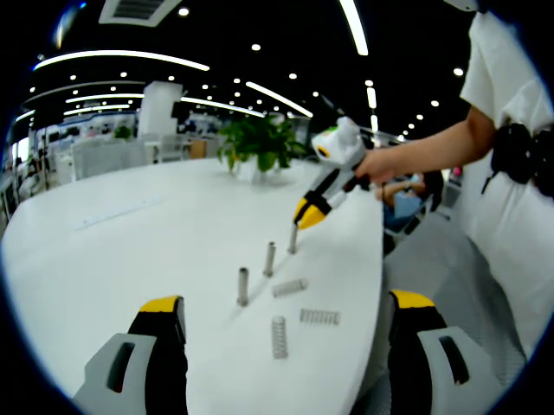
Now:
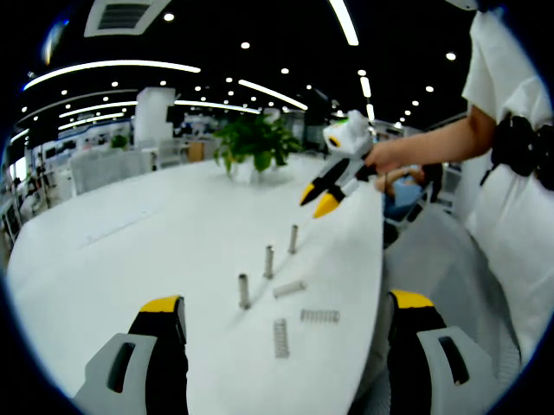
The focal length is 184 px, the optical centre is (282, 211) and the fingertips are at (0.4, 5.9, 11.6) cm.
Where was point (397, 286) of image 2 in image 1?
[397, 288]
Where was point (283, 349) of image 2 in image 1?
[282, 349]
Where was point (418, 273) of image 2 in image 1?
[418, 278]
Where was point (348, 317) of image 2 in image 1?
[347, 320]
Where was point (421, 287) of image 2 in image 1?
[422, 289]
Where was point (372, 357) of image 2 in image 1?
[372, 364]
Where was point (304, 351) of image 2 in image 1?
[302, 352]
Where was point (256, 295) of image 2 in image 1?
[255, 292]
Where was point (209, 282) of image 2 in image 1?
[207, 276]
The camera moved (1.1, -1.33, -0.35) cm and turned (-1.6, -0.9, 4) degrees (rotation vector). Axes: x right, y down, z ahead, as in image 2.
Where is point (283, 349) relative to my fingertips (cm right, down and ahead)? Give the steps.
In image 1: (282, 349)
Lens distortion: too large to triangulate
Estimated depth ~ 17.0 cm
Right of the camera ~ 0.1 cm
Down from the camera ~ 16.0 cm
From the fingertips = (right, down, depth) - fingertips = (0.1, 16.0, 17.0) - (0.4, 5.9, 11.6) = (-0.3, 10.1, 5.4) cm
Between the fingers? no
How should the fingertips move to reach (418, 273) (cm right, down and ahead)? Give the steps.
In image 1: (418, 278)
Lens distortion: large, but it mostly cancels out here
Without the rotation = (418, 278) rotated by (1.6, 0.9, -4) degrees = (425, 263)
Shift in y = 263 - 273 = -10 px
Pixels from centre = 263 - 211 = 52 px
Depth = (focal length * move down - pixels from centre * move ahead) / shift = (184 * (-1.33) - 52 * (-0.35)) / (-10) = (-244.72 - (-18.2)) / (-10) = -226.52 / (-10) = 22.7 cm
Right of the camera ~ 22.1 cm
Down from the camera ~ 10.1 cm
From the fingertips = (right, down, depth) - fingertips = (22.1, 10.1, 22.7) - (0.4, 5.9, 11.6) = (21.7, 4.2, 11.1) cm
Between the fingers? no
